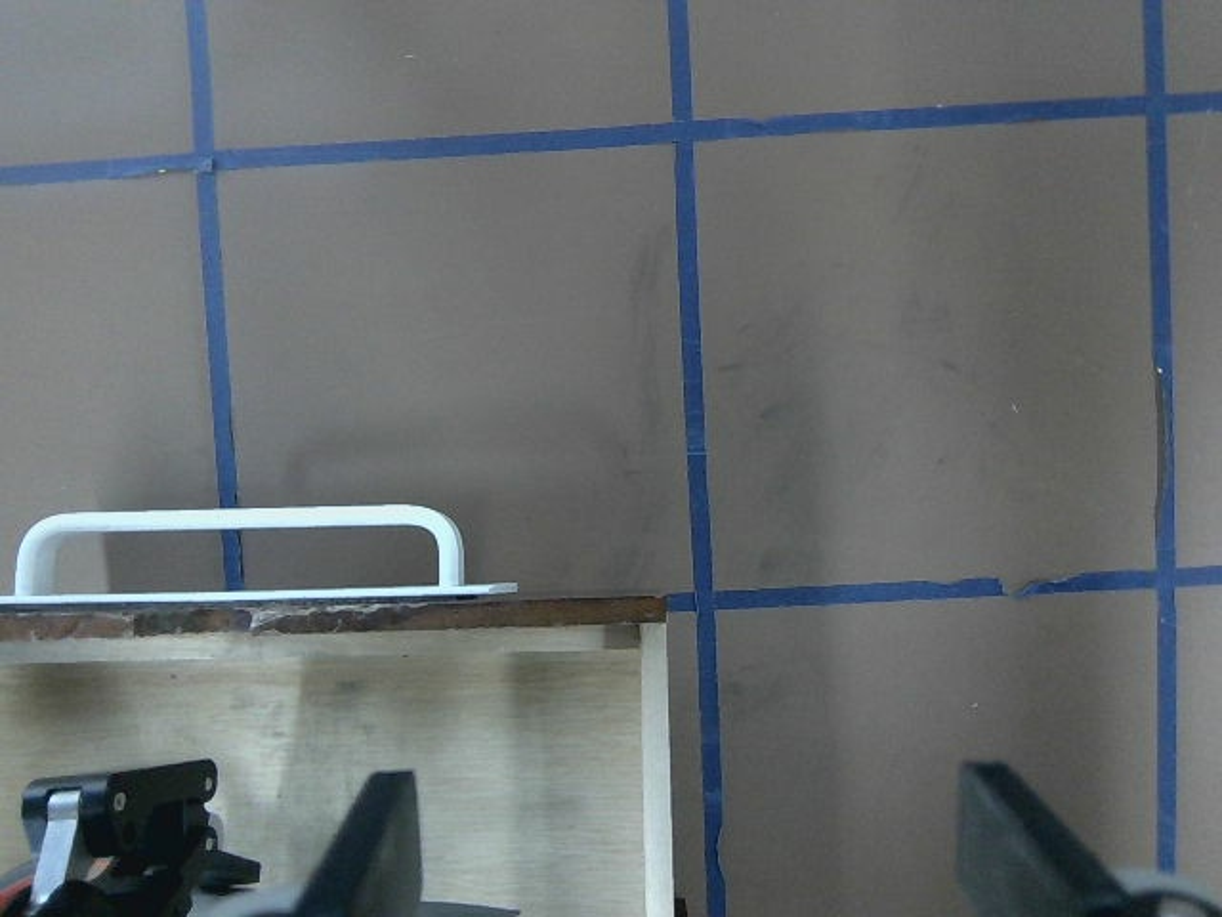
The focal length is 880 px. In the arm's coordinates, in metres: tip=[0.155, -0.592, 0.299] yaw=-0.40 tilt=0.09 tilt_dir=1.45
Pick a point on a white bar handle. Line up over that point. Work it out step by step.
White bar handle: at (35, 554)
Spot straight below the gripper: (662, 624)
Offset right in the picture ≈ -0.236 m
Offset up in the picture ≈ 0.024 m
Picture right, in the arm's axes = (cos(yaw), sin(yaw)) = (cos(-0.40), sin(-0.40)) = (0.921, -0.389)
Picture up, in the arm's axes = (-sin(yaw), cos(yaw)) = (0.389, 0.921)
Move = offset right × picture right + offset up × picture up = -0.236 × (0.921, -0.389) + 0.024 × (0.389, 0.921) = (-0.208, 0.114) m
Target = tip + move = (0.155, -0.592) + (-0.208, 0.114) = (-0.053, -0.478) m
Length of the move = √((-0.208)² + 0.114²) = 0.237 m
Already lined up (within 0.02 m)? 0.237 ≥ 0.02, so no
